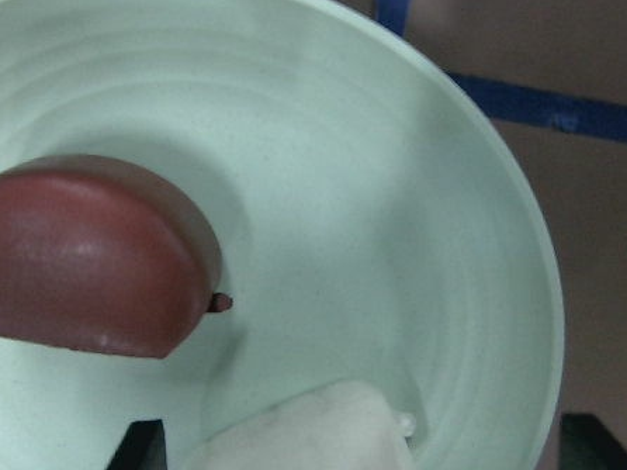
Comparing point [526, 83] and point [605, 351], the more distant object is point [605, 351].
Point [392, 130] has a depth from the camera of 6.5 in.
As for point [301, 4] and point [234, 154], the farther away is point [234, 154].
Point [491, 10] appears at a camera distance of 6.6 in.
The depth of point [41, 408] is 7.6 in.
Straight-line distance, point [301, 4] to point [41, 408]: 5.4 in.
